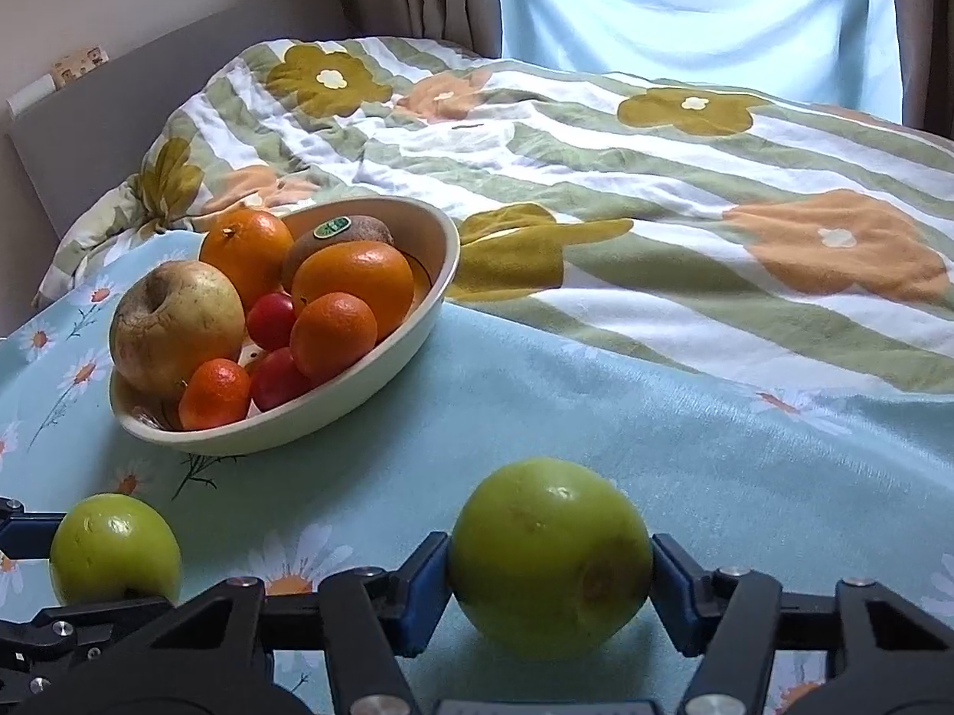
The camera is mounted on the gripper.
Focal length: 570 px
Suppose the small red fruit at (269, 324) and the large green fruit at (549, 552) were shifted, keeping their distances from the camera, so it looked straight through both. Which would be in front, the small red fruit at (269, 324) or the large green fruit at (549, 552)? The large green fruit
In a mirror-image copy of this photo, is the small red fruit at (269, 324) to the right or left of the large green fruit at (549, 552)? Right
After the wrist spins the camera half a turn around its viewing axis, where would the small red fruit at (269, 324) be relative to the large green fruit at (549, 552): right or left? Right
